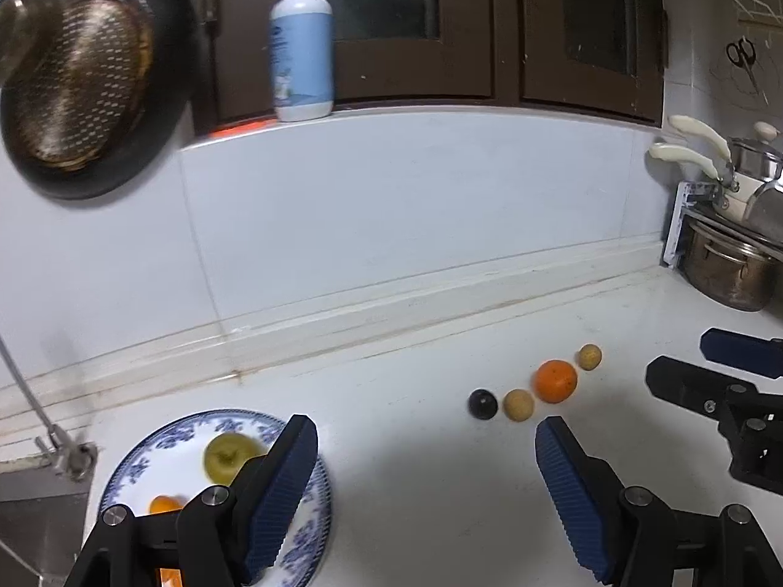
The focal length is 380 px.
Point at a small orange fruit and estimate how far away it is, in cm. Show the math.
Location: (555, 382)
Edge pixels: (538, 397), (570, 364)
Size in the image = sqrt((570 - 538)^2 + (397 - 364)^2) = 46 px
True size: about 4.3 cm
Depth = focal length * true size / size in the image = 380 * 4.3 / 46 = 35.5 cm
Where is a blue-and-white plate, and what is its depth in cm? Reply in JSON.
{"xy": [165, 462], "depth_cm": 27.0}
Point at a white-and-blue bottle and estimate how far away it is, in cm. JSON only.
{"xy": [302, 18], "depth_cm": 25.0}
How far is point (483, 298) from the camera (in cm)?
47.9
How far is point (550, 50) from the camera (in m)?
0.414
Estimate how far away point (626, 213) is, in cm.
53.8
